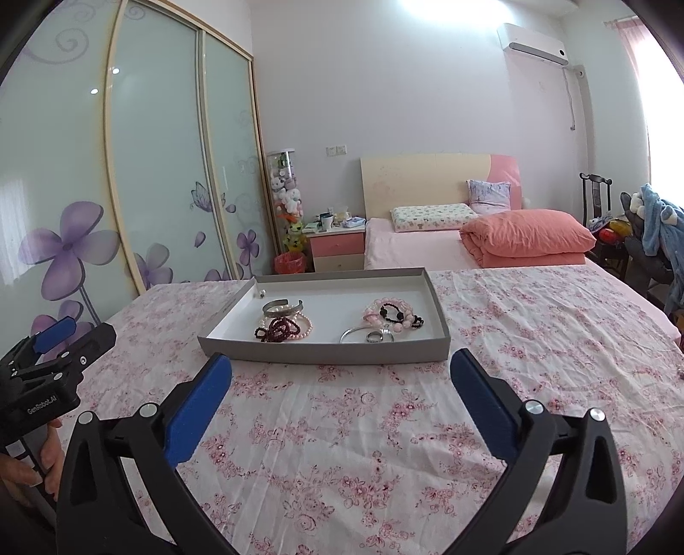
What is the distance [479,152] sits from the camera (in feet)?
6.43

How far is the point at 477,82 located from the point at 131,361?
2855mm

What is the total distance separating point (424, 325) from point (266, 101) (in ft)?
8.21

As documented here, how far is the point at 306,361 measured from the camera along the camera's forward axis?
0.30m

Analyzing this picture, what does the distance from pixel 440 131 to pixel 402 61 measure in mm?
754

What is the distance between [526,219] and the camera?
1.07m

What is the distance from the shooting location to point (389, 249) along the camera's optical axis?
155.2cm

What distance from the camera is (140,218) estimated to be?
3.064ft

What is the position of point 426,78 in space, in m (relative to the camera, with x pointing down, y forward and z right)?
(-1.758, 1.757, 0.750)

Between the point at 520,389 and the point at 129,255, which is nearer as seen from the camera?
the point at 520,389

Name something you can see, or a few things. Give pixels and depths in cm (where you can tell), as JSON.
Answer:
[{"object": "grey tray", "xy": [325, 352], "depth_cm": 29.1}, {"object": "small stud", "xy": [261, 293], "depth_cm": 49.1}, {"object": "ring", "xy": [371, 337]}, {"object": "floral cloth", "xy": [384, 427], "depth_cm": 21.2}, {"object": "silver cuff", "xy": [282, 308], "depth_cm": 43.1}, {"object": "dark red bead bracelet", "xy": [273, 331]}]

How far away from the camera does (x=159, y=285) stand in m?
0.64

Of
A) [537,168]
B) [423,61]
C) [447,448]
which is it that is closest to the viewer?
[447,448]

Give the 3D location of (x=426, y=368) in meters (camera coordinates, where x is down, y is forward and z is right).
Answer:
(0.103, 0.274, 0.096)

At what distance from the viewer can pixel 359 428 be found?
214 millimetres

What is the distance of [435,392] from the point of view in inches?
9.42

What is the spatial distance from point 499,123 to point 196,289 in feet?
8.64

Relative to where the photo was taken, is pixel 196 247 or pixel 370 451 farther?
pixel 196 247
